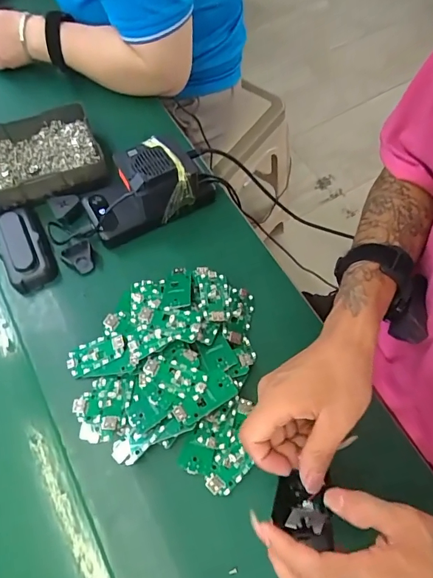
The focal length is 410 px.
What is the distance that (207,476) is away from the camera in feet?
1.257

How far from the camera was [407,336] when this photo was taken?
38.5cm

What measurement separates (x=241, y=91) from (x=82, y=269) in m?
0.622

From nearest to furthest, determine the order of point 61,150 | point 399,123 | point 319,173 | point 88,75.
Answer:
point 399,123
point 61,150
point 88,75
point 319,173

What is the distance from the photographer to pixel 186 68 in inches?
23.38

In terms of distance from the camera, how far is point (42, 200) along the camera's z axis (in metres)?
0.519

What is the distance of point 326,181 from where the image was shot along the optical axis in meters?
1.419

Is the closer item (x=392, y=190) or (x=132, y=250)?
(x=392, y=190)

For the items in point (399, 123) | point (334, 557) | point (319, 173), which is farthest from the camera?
point (319, 173)

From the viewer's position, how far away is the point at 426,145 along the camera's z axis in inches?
13.83

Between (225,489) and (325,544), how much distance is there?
12.2cm

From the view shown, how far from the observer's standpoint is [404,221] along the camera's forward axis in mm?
385

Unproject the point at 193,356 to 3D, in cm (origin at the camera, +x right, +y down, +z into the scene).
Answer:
(-2.4, 6.9, 41.9)

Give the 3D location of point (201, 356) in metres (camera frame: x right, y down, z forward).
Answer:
(-0.015, 0.070, 0.420)

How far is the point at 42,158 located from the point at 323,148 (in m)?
1.167

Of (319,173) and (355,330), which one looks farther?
(319,173)

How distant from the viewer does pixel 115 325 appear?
0.436 m

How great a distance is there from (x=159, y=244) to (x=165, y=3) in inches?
12.00

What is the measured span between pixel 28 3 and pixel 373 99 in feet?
4.190

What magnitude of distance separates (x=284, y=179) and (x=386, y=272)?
755mm

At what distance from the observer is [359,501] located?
0.290m

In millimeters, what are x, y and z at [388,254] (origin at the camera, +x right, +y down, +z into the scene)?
(156, -31, 371)

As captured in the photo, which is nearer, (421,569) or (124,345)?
(421,569)
